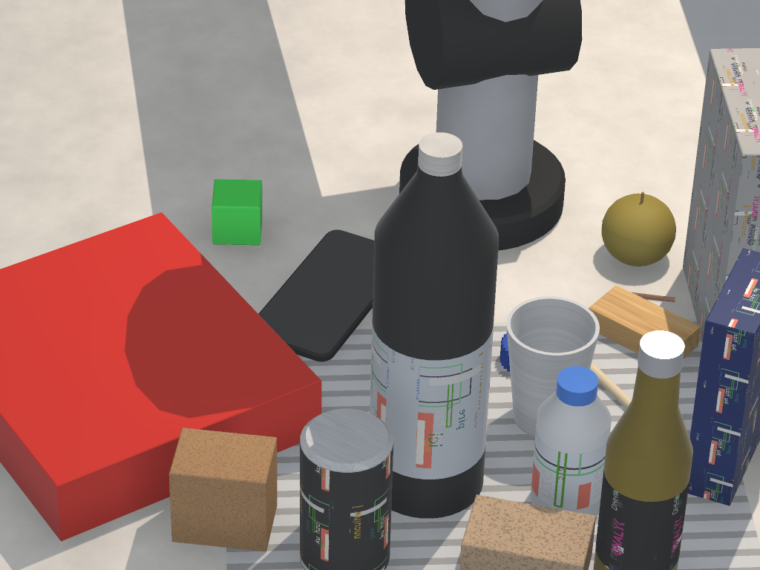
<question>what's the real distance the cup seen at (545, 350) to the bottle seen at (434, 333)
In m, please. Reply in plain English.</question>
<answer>They're about 0.22 meters apart.</answer>
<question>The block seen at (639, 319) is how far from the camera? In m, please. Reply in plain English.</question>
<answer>Maybe 2.00 meters.</answer>
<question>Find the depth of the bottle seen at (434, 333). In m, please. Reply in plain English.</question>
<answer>Depth: 1.73 meters.</answer>
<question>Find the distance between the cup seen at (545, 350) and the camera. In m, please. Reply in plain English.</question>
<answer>About 1.93 meters from the camera.</answer>
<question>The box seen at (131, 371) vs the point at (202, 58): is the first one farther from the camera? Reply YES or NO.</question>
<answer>NO</answer>
